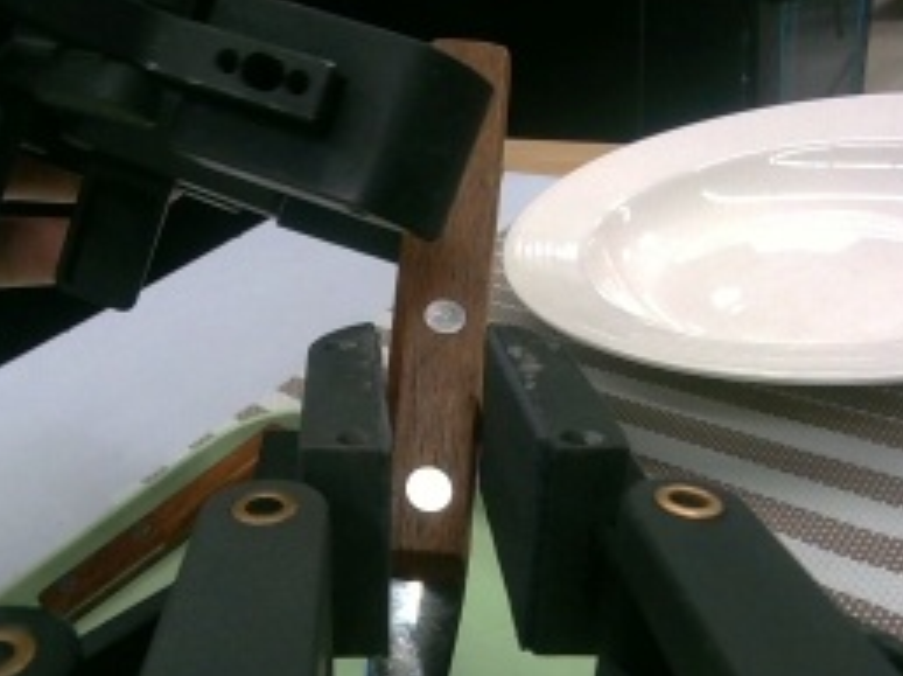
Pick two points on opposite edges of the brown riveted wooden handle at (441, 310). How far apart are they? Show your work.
Actual size: about 1.2 cm
Endpoints: (398, 306), (485, 314)
Size in pixels = sqrt((485 - 398)^2 + (314 - 306)^2) = 87 px
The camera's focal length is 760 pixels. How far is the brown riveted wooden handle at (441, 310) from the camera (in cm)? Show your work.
Depth = focal length * actual size / size in pixels = 760 * 1.2 / 87 = 10.5 cm
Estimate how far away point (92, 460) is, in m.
0.313
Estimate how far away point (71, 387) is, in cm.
37.4
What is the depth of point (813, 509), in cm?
20.2
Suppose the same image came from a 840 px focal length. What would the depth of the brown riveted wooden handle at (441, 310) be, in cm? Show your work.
Depth = focal length * actual size / size in pixels = 840 * 1.2 / 87 = 11.6 cm
